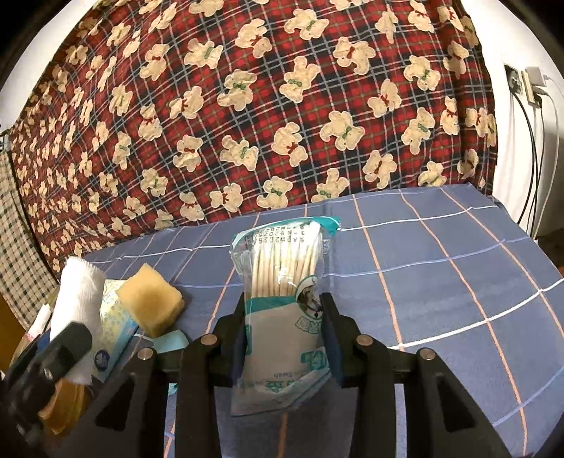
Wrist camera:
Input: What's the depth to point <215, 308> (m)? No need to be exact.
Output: roughly 0.22m
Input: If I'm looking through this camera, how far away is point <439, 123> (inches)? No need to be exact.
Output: roughly 11in
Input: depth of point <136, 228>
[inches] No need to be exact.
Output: roughly 18in
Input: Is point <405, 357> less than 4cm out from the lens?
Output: no
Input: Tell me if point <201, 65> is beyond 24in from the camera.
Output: no
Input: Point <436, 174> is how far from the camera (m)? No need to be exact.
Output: roughly 0.33m
